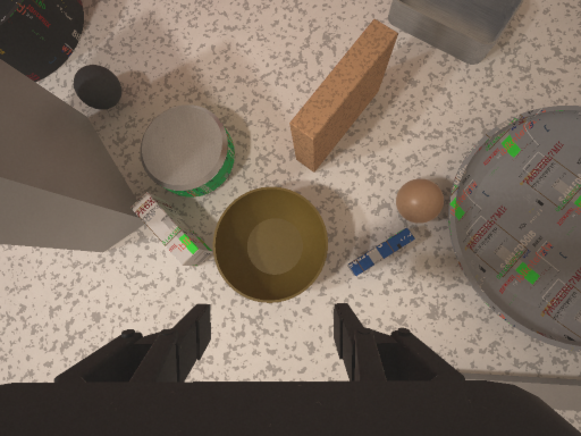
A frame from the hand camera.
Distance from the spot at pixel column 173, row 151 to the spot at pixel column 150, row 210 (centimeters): 6 cm
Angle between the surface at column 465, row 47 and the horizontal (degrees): 90 deg
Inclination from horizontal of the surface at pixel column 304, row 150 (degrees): 90 deg
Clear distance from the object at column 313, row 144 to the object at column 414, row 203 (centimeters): 7 cm
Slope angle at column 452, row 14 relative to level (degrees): 0 deg
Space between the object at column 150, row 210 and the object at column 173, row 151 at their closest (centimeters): 1 cm
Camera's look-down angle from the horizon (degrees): 80 deg
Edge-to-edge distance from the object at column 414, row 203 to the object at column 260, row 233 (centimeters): 7 cm
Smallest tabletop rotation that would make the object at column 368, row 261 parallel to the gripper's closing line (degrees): 31 deg
